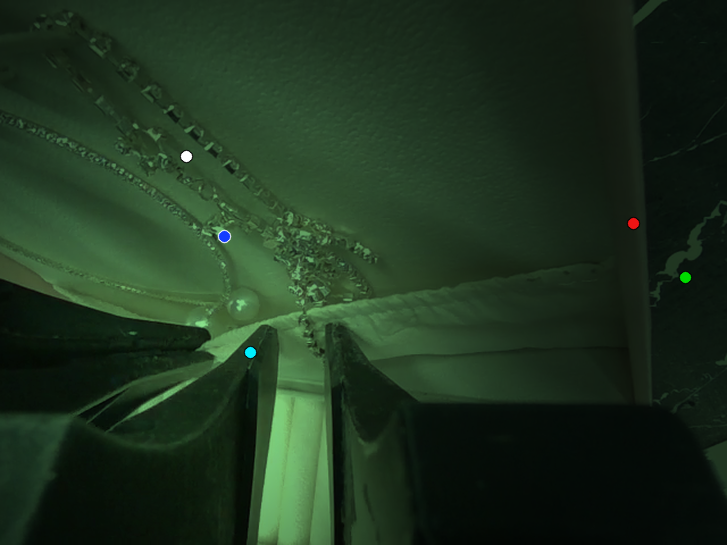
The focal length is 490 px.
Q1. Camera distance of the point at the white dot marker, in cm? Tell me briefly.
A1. About 10 cm from the camera.

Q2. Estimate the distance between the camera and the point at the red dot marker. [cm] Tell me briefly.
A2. Roughly 8 cm from the viewpoint.

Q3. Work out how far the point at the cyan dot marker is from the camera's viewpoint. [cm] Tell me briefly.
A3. The depth is 11 cm.

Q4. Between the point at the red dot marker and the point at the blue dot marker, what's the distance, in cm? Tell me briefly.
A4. Around 9 cm, point to point.

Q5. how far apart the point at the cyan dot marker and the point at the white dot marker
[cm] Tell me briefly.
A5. Looks like 5 cm.

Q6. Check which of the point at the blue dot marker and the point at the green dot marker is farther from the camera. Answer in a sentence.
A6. My answer is the point at the green dot marker.

